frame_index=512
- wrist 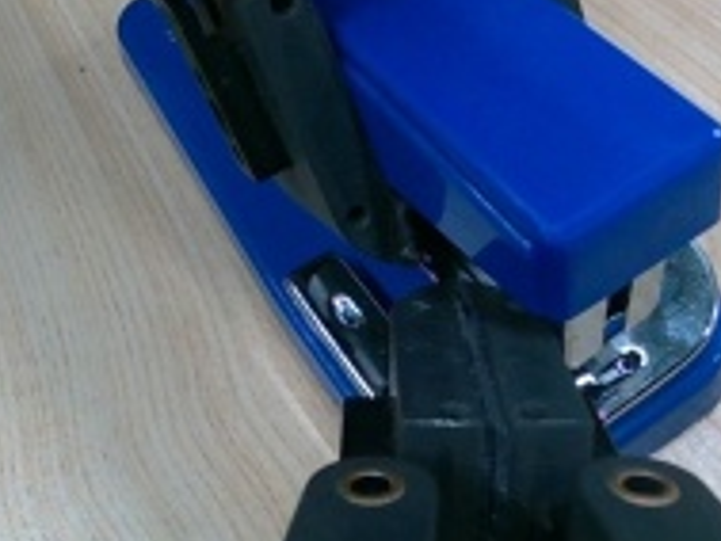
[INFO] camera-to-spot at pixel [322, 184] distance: 3.9 inches
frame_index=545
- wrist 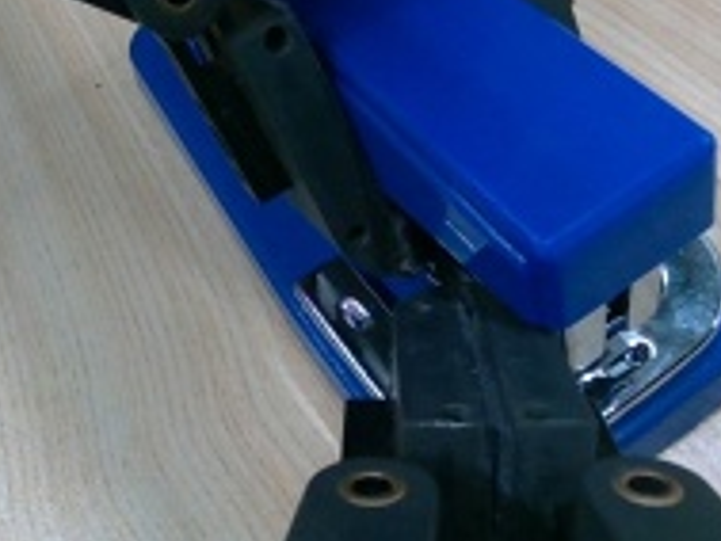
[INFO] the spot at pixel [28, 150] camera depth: 7.2 inches
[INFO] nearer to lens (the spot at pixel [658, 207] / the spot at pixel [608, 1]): the spot at pixel [658, 207]
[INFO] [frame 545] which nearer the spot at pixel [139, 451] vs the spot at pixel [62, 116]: the spot at pixel [139, 451]
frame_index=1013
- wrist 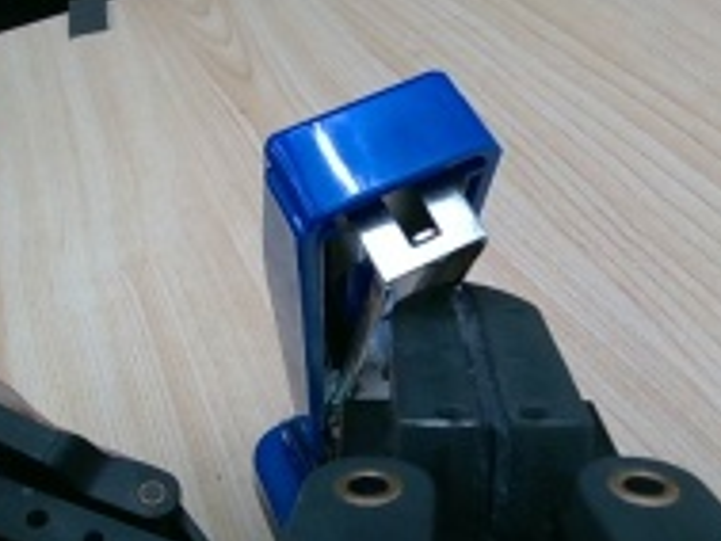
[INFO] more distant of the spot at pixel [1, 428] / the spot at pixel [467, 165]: the spot at pixel [1, 428]
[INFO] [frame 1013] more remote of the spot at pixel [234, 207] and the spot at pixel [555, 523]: the spot at pixel [234, 207]
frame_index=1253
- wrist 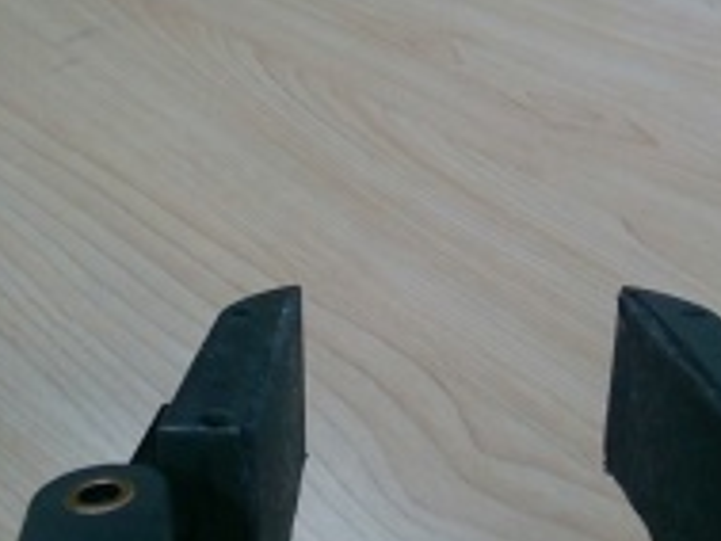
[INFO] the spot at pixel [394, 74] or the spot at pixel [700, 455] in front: the spot at pixel [700, 455]
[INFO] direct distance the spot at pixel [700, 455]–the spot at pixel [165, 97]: 13.2 inches
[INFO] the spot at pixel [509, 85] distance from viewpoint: 14.2 inches
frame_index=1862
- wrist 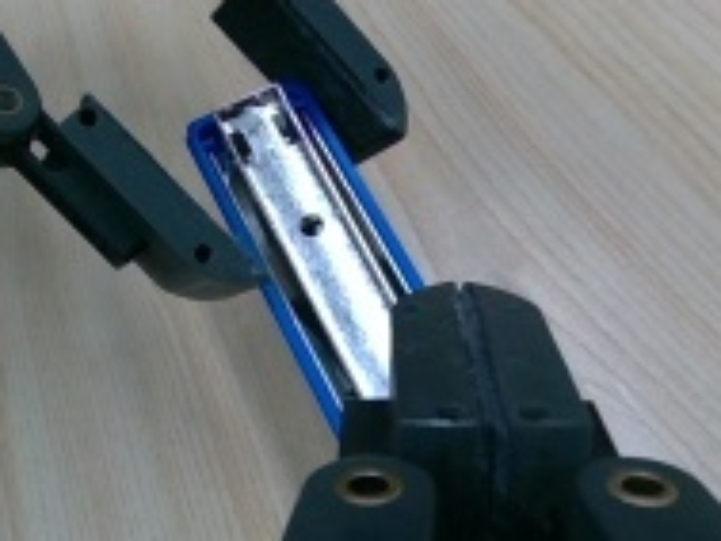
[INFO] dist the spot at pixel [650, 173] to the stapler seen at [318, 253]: 4.3 inches
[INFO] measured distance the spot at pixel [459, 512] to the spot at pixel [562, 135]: 6.5 inches
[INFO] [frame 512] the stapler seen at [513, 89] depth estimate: 3.4 inches
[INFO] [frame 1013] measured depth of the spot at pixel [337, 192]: 3.7 inches
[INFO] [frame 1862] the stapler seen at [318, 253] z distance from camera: 5.5 inches
